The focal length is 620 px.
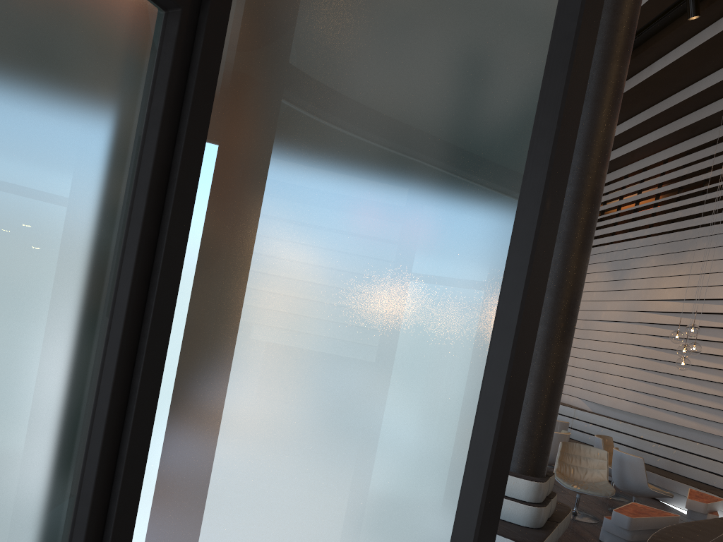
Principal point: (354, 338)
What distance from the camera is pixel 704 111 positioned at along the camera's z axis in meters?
8.72

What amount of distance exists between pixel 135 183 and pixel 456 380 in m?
0.45

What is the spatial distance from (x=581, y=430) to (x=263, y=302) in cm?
1083

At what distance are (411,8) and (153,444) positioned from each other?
2.16ft

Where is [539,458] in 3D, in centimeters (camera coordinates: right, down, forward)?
(152, 98, 508)

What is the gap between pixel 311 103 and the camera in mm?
798

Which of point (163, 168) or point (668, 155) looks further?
point (668, 155)

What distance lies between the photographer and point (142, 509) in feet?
2.88

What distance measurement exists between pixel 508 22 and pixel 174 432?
66cm

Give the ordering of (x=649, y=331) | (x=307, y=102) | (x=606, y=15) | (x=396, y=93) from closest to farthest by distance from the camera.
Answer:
(x=396, y=93)
(x=307, y=102)
(x=606, y=15)
(x=649, y=331)

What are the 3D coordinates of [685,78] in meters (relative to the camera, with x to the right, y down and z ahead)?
(4.51, -3.53, 8.46)

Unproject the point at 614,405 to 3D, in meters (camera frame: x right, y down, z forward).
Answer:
(4.29, 1.11, 10.25)

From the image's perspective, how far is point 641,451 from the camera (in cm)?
965

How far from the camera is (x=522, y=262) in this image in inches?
23.4

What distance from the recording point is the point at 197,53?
0.77m

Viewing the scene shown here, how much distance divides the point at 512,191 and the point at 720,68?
30.5 ft

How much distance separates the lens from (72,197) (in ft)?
2.23

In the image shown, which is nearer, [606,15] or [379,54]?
[379,54]

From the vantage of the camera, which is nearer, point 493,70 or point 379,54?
point 493,70

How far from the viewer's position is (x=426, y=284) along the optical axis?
69cm

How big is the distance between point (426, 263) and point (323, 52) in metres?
0.32

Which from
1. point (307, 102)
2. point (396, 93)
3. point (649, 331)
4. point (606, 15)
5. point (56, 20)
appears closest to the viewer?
point (56, 20)

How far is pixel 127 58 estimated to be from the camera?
714mm
